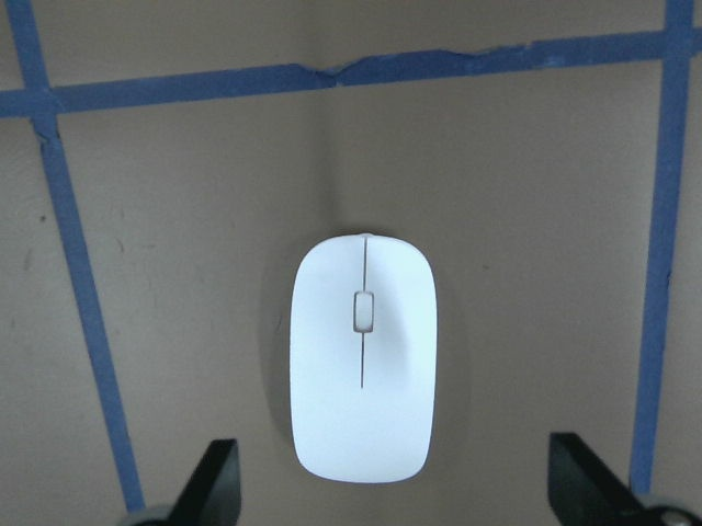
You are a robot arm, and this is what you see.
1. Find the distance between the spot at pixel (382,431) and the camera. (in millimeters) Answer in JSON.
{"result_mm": 217}
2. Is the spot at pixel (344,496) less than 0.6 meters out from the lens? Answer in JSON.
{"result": true}
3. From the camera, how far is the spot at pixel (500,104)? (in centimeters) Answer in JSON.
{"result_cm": 19.1}
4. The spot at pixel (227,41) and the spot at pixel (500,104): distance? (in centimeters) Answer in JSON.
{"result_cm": 10.5}
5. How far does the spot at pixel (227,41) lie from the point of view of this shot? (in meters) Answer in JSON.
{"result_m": 0.189}
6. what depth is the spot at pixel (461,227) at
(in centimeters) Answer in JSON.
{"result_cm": 20.5}
